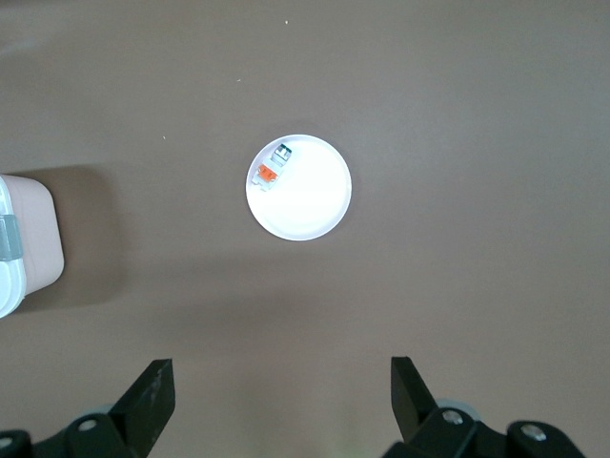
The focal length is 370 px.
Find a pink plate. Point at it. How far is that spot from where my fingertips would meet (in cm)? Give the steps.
Where the fingertips would meet: pixel (283, 364), depth ≈ 16.4 cm
Pink plate: pixel (315, 205), depth ≈ 66.2 cm
Ahead = object depth − fingertip depth = 66.2 − 16.4 = 49.8 cm
Right of the fingertips ≈ 2.5 cm
Down from the fingertips ≈ -10.4 cm
Total distance = √(ahead² + right² + down²) = √(49.8² + 2.5² + (-10.4)²) = 50.9 cm
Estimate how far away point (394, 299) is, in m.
0.680
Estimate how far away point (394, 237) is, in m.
0.669
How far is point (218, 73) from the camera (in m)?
0.647
